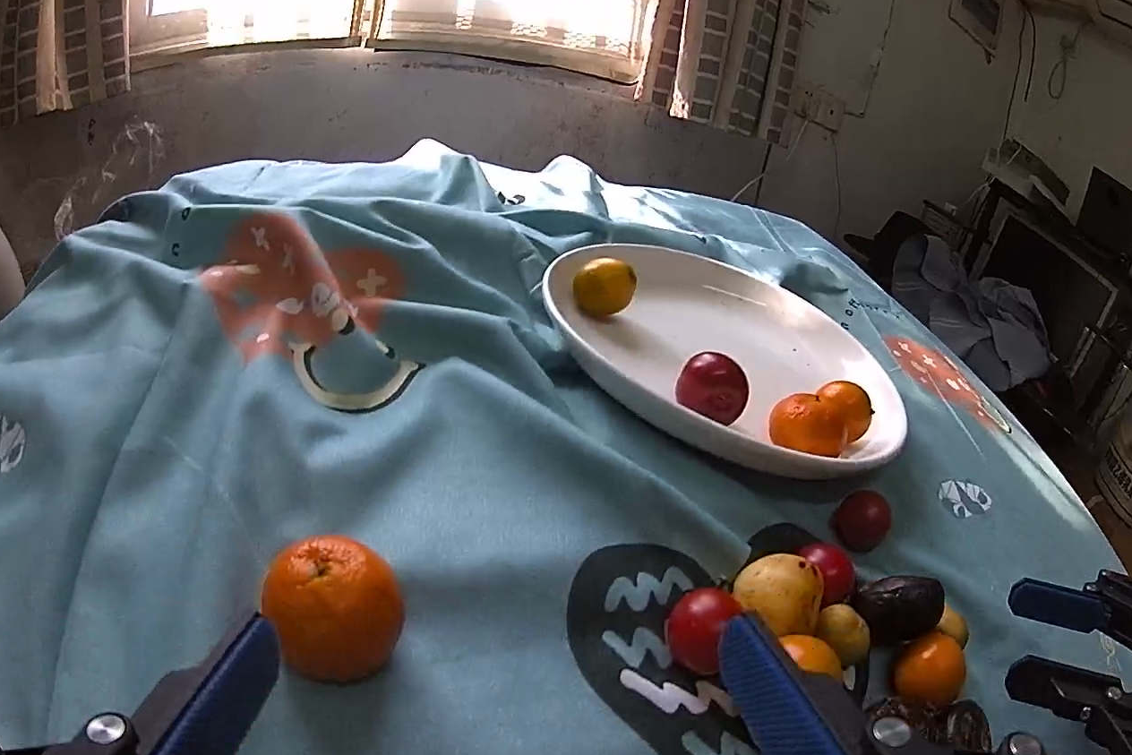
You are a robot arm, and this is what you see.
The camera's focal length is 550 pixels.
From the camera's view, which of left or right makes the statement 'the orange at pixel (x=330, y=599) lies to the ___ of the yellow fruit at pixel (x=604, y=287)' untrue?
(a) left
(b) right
(b) right
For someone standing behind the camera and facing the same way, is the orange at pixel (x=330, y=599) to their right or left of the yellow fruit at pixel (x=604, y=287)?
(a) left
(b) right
(a) left
